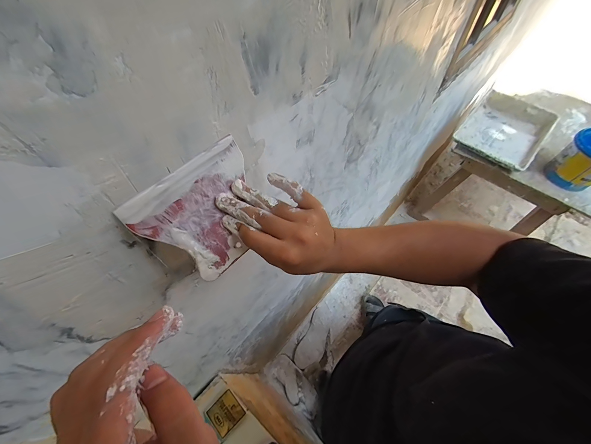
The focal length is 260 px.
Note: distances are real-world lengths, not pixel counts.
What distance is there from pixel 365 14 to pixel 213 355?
643 mm

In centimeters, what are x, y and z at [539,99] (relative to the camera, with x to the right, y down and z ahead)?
(117.0, -58.5, 123.9)

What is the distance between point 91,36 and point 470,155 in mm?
1226

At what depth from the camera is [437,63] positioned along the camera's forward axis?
652 mm

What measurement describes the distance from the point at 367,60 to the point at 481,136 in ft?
3.19

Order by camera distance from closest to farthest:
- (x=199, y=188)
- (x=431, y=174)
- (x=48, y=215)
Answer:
1. (x=48, y=215)
2. (x=199, y=188)
3. (x=431, y=174)

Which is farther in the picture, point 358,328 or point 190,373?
point 358,328

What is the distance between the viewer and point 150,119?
7.47 inches

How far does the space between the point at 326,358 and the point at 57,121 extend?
1.26 metres

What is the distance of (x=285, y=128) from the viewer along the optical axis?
322 mm

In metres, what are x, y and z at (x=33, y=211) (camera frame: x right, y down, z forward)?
(-0.170, -0.007, 0.168)

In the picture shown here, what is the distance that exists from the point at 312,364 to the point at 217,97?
1184 mm

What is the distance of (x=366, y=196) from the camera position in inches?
32.74

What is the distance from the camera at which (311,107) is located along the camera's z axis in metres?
0.34

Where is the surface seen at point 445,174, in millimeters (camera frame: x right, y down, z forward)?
(973, -308, 1672)

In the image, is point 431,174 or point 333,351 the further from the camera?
point 431,174

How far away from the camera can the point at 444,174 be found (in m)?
1.67

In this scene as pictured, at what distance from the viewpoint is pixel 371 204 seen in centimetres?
98.4

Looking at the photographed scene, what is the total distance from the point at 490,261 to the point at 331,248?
167mm

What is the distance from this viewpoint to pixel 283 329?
0.96 meters

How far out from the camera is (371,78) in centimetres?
41.9

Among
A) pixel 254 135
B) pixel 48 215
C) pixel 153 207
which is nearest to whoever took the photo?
pixel 48 215

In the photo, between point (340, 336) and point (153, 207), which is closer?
point (153, 207)
